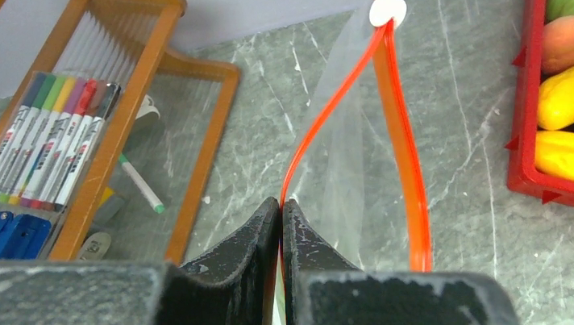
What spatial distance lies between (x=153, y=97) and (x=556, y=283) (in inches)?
24.01

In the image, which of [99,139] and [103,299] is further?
[99,139]

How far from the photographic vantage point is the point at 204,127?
1.739 ft

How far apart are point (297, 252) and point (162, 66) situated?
1.773 ft

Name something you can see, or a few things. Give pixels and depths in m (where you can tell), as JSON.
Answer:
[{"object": "marker pack", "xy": [47, 140], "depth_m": 0.352}, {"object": "orange-red zipper", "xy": [341, 88]}]

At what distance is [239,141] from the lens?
0.521 metres

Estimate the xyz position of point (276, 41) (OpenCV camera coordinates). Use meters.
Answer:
(-0.018, -0.204, 0.586)

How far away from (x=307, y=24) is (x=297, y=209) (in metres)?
0.534

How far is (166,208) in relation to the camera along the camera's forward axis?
0.484 m

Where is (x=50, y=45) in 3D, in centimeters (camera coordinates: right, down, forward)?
(-27.7, -13.7, 41.0)

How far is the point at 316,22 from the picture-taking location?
1.946ft

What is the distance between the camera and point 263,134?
0.521 metres

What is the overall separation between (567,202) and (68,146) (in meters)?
0.577

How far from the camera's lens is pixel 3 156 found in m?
0.347

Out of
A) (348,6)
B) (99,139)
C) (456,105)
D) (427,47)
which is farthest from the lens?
(348,6)

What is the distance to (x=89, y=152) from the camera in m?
0.345

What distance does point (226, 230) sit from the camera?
471 mm
